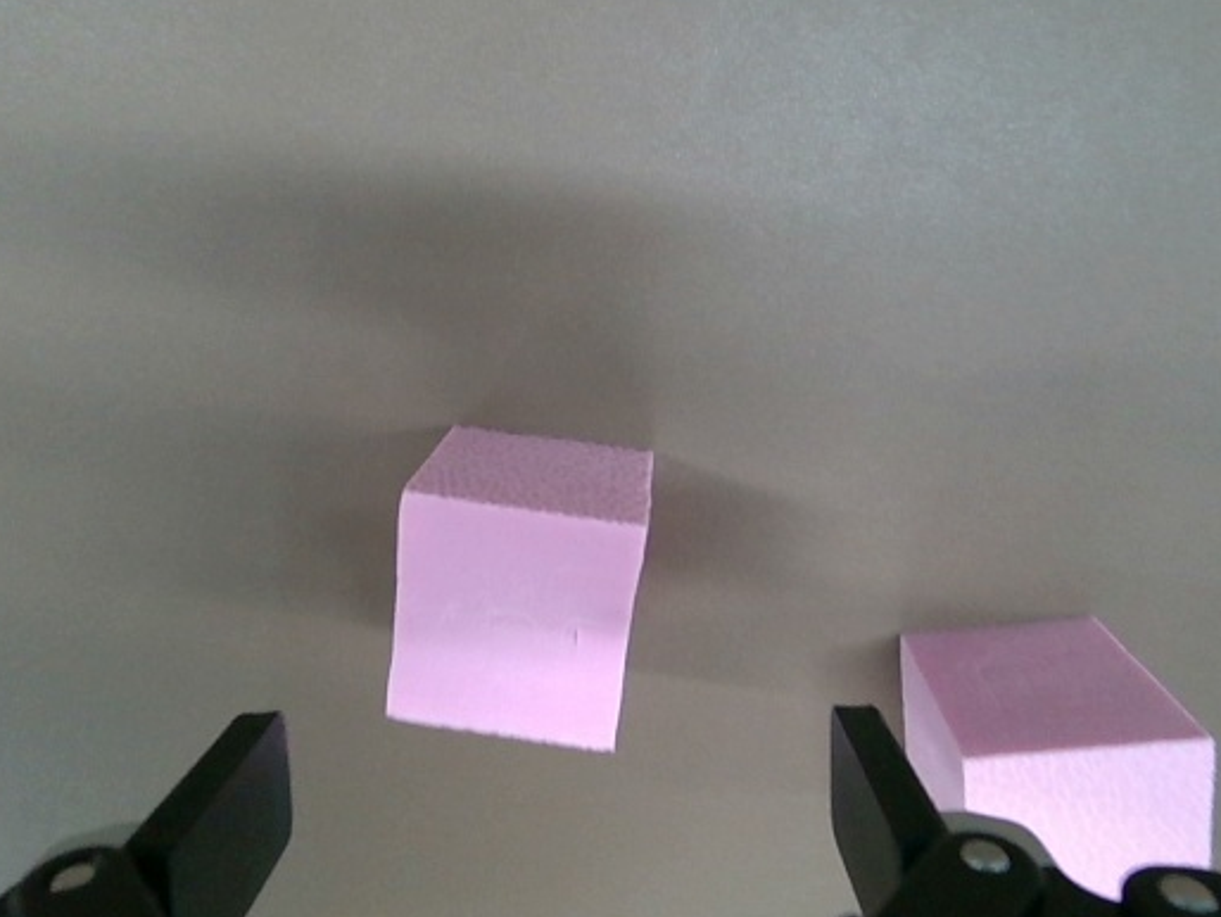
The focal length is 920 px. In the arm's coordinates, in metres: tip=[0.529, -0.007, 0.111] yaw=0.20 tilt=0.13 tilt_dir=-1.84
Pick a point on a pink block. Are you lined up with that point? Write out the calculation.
Pink block: at (523, 530)
Spot straight below the gripper: (587, 584)
Gap right in the image ≈ -0.015 m
Gap up in the image ≈ 0.013 m
Image right, in the arm's axes = (cos(yaw), sin(yaw)) = (cos(0.20), sin(0.20)) = (0.980, 0.199)
Image up, in the arm's axes = (-sin(yaw), cos(yaw)) = (-0.199, 0.980)
Move = gap right × image right + gap up × image up = -0.015 × (0.980, 0.199) + 0.013 × (-0.199, 0.980) = (-0.017, 0.010) m
Goal = tip + move = (0.529, -0.007) + (-0.017, 0.010) = (0.512, 0.003) m
Length of the move = √((-0.017)² + 0.010²) = 0.01972 m
Lined up (within 0.02 m)? 0.01972 < 0.02, so yes
